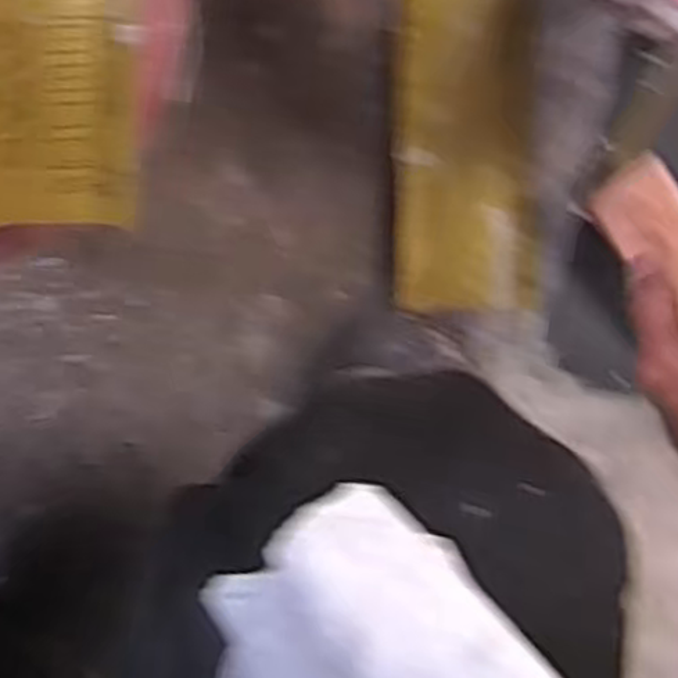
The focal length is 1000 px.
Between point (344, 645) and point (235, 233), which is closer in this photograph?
point (344, 645)

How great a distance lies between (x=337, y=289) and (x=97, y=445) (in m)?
0.196

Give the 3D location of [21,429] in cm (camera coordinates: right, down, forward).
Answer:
(-22.1, 6.2, 68.1)

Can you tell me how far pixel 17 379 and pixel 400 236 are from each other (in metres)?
0.278

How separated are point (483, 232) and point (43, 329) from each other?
0.985ft

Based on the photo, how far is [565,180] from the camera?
65.4 centimetres

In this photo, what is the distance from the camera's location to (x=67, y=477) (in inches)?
26.72

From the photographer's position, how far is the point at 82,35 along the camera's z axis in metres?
0.336

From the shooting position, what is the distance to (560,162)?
65.2cm

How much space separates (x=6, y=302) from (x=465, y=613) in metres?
0.491

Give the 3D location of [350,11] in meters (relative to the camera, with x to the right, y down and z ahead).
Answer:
(0.006, -0.207, 0.621)

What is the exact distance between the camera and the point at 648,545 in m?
0.721

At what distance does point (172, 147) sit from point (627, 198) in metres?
0.286

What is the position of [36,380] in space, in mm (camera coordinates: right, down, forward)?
(-208, 28, 671)

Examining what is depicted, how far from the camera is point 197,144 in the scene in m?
0.639

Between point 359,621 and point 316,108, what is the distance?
438 millimetres

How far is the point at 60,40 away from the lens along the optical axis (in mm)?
334

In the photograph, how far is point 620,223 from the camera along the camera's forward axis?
624mm

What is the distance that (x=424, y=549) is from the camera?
0.265 m

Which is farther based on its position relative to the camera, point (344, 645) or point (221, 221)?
point (221, 221)
